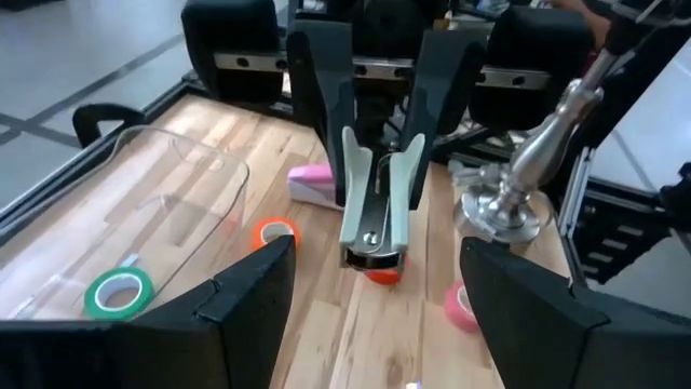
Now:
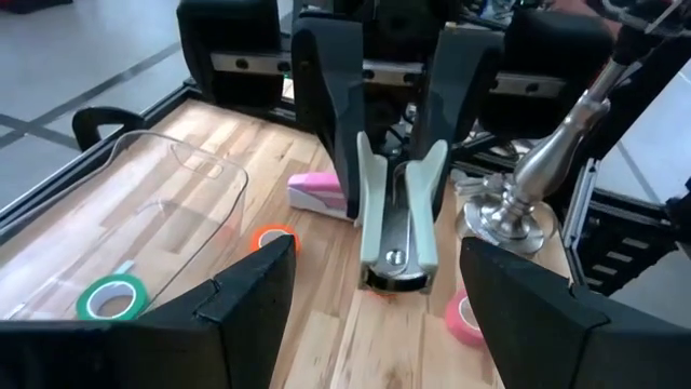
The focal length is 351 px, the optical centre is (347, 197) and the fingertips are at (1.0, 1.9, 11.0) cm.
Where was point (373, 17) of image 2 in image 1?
[362, 17]
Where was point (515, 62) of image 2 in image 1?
[502, 56]
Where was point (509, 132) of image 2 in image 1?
[498, 123]
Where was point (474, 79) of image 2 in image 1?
[457, 74]
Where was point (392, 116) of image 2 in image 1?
[387, 109]
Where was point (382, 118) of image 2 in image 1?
[377, 111]
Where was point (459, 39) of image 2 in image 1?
[443, 36]
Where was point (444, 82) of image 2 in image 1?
[428, 77]
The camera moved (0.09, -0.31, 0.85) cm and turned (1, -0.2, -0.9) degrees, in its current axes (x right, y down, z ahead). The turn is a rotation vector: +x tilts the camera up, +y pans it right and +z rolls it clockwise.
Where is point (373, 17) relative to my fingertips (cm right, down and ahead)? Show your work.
Match in image 1: (362, 17)
Lens distortion: small
Corrected for the turn = (362, 17) rotated by (-1, 0.2, 0.9) degrees = (366, 25)
Shift in y = 25 - 17 = 8 px, too small to triangulate
Estimated depth ≈ 16.1 cm
Right of the camera = (x - centre x) * depth / focal length = (373 - 347) * 16.1 / 351 = 1.2 cm
Down from the camera = (y - centre y) * depth / focal length = (17 - 197) * 16.1 / 351 = -8.3 cm
From the fingertips = (right, down, depth) - fingertips = (1.2, -8.3, 16.1) - (1.0, 1.9, 11.0) = (0.2, -10.2, 5.1) cm
If I closed now, would that point be between the fingertips? no
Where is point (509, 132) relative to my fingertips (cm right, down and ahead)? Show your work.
Match in image 1: (498, 123)
Lens distortion: small
Corrected for the turn = (498, 123) rotated by (-1, 0.2, 0.9) degrees = (500, 132)
Shift in x = 500 - 509 = -9 px, too small to triangulate
Estimated depth ≈ 18.9 cm
Right of the camera = (x - centre x) * depth / focal length = (509 - 347) * 18.9 / 351 = 8.7 cm
Down from the camera = (y - centre y) * depth / focal length = (132 - 197) * 18.9 / 351 = -3.5 cm
From the fingertips = (right, down, depth) - fingertips = (8.7, -3.5, 18.9) - (1.0, 1.9, 11.0) = (7.7, -5.4, 7.9) cm
If I closed now, would that point be between the fingertips? no
